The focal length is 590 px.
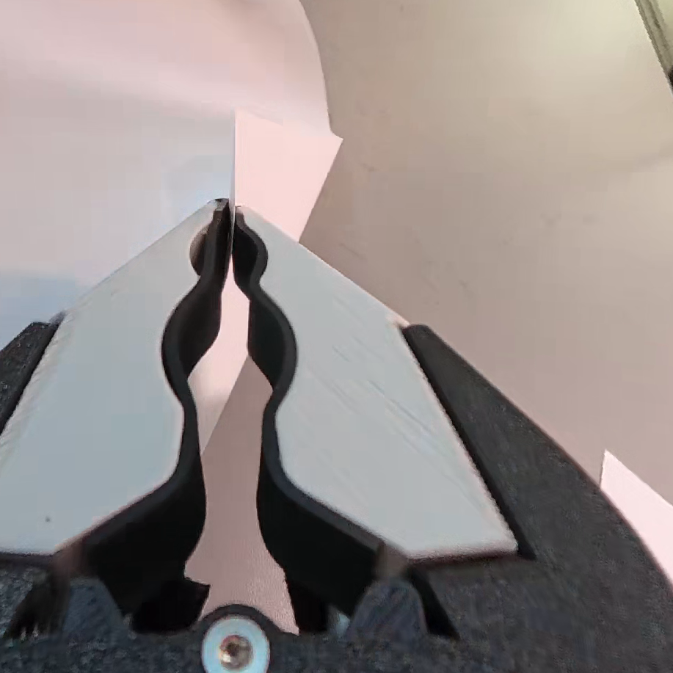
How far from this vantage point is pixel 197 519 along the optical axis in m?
0.077

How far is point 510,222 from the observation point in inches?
10.75

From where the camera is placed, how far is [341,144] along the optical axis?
0.729ft

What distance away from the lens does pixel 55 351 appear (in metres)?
0.085

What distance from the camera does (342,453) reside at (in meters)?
0.078

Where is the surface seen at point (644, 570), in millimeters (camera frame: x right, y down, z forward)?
(31, 24, 72)

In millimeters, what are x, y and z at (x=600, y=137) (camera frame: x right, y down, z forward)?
(137, -111, 341)

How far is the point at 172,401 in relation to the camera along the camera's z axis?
0.264ft

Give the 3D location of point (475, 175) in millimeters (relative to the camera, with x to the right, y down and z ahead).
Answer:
(57, -72, 267)

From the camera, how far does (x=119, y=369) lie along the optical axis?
0.084 metres

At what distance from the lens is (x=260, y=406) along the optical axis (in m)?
0.176

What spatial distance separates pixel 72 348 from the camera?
86mm
